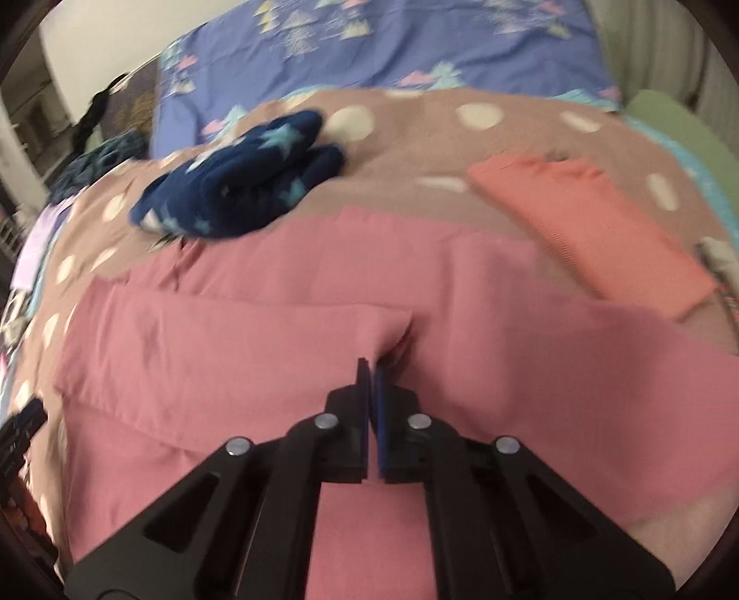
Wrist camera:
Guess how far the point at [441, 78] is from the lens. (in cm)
55.2

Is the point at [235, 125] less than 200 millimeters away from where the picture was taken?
No.

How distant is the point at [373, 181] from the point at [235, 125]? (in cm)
42.7

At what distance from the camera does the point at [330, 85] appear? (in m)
0.602

